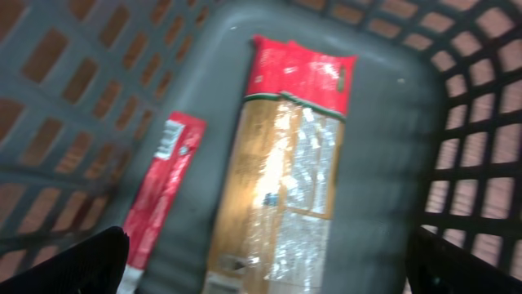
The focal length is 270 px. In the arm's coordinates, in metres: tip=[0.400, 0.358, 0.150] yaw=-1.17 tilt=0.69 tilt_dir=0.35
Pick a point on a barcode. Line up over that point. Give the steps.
Barcode: at (173, 131)
Going straight down, the gripper lands at: (255, 227)
Gap right in the image ≈ -0.071 m
Gap up in the image ≈ 0.077 m
Image right, in the arm's axes = (cos(yaw), sin(yaw)) = (cos(-1.17), sin(-1.17)) = (0.390, -0.921)
Image up, in the arm's axes = (-sin(yaw), cos(yaw)) = (0.921, 0.390)
Move = gap right × image right + gap up × image up = -0.071 × (0.390, -0.921) + 0.077 × (0.921, 0.390) = (0.043, 0.095) m
Target = tip + move = (0.400, 0.358) + (0.043, 0.095) = (0.443, 0.453) m
Distance to move = √(0.043² + 0.095²) = 0.104 m
Lined up before moving (within 0.02 m)? 0.104 ≥ 0.02, so no
